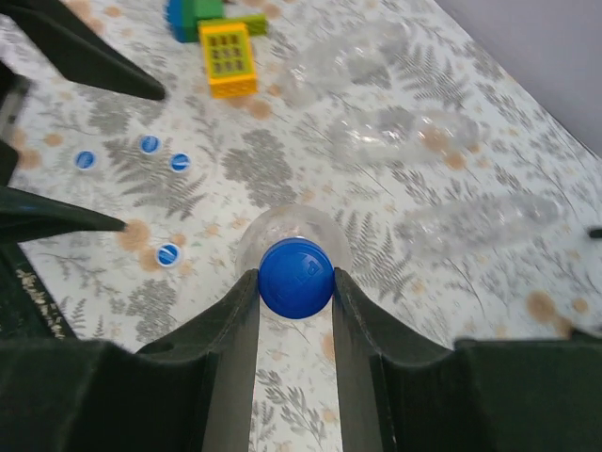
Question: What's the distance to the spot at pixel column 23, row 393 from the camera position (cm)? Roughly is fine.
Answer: Its depth is about 3 centimeters.

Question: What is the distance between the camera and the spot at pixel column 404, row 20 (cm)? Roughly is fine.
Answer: Roughly 58 centimeters.

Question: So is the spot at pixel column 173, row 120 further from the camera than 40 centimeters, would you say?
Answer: Yep.

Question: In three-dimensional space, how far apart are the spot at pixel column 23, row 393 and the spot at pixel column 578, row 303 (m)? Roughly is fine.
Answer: Estimated: 0.59 meters.

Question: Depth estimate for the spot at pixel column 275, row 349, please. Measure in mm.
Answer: I'd estimate 433 millimeters.

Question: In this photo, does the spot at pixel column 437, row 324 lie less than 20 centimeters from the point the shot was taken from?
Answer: Nope.

